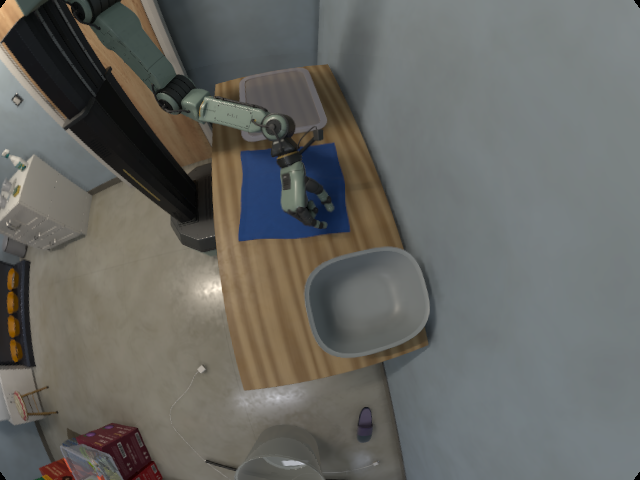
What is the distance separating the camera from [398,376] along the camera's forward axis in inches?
37.47

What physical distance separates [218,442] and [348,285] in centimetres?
145.7

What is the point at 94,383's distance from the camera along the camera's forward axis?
3.443 ft

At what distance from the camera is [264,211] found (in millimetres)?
688

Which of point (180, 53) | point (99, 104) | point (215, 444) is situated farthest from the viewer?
point (215, 444)

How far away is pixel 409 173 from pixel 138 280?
1.755 meters

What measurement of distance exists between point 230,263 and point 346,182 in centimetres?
42.7

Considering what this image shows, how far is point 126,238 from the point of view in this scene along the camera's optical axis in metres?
1.408

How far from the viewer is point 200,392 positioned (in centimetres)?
114.9

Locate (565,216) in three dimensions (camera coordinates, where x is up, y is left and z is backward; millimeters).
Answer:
(29, -300, -178)

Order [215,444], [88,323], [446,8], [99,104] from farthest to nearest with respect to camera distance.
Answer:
[88,323] > [215,444] > [99,104] > [446,8]

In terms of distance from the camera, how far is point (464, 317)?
438 millimetres

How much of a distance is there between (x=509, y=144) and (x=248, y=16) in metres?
1.247

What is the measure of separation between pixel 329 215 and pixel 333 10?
87.9 cm

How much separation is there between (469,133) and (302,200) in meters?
0.383

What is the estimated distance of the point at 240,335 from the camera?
0.589 metres

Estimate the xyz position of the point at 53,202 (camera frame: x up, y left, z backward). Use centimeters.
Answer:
(29.5, 209.7, -99.8)

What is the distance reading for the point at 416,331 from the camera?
51.3cm

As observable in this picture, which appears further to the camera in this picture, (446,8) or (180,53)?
(180,53)

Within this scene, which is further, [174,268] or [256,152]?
[174,268]

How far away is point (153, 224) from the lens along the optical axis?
4.748 feet

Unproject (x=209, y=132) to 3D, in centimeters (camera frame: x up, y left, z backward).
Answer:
(70.4, 72.3, -133.5)
